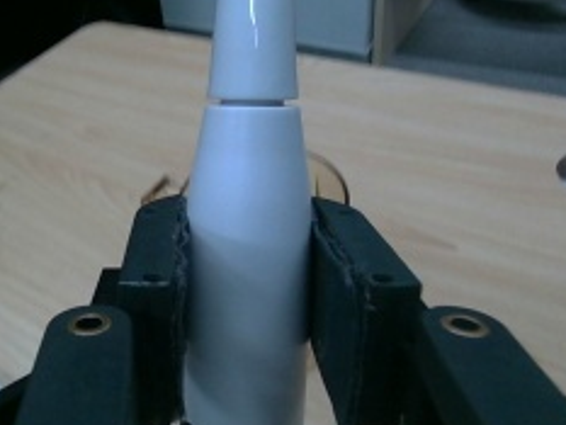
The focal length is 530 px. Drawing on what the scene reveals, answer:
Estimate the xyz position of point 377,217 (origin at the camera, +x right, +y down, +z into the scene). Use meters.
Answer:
(0.061, 0.003, 0.365)

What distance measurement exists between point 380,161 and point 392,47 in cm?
127.3

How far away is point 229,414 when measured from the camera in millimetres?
94

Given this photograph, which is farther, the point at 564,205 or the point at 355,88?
the point at 355,88

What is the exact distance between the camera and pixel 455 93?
1.517ft

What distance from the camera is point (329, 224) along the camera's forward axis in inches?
3.79

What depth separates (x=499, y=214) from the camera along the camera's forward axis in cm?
36.2

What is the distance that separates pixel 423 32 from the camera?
1675 millimetres

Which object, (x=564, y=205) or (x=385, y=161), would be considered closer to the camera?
(x=564, y=205)

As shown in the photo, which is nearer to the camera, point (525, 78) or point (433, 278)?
point (433, 278)

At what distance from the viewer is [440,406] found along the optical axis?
66 millimetres

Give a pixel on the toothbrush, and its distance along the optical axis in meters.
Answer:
[244, 268], 0.088 meters

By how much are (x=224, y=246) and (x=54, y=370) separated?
3.7 cm

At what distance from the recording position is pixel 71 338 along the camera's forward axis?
0.063 meters

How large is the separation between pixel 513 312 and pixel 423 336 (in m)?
0.262

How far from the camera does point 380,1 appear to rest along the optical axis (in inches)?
55.47

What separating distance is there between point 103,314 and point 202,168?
1.23 inches

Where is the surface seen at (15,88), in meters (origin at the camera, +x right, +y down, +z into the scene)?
(-0.288, -0.134, 0.532)
